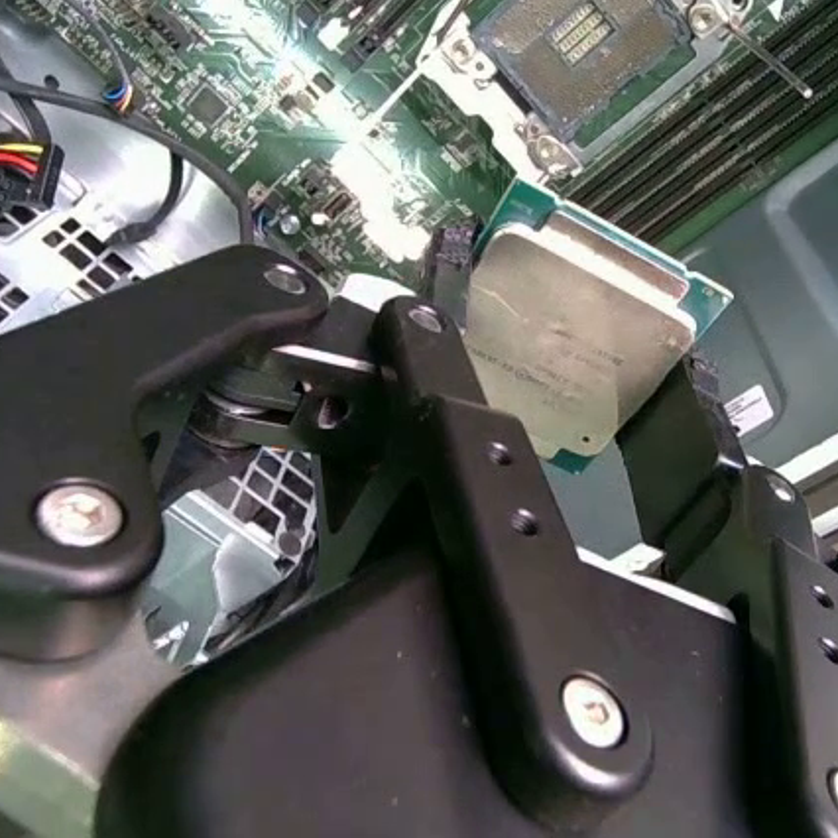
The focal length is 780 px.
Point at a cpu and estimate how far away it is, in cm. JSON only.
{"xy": [581, 339], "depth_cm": 14.7}
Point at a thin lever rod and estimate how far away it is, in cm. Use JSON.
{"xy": [774, 65], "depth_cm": 27.2}
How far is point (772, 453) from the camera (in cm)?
20.6
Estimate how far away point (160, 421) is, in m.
0.085
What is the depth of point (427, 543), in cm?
8.2
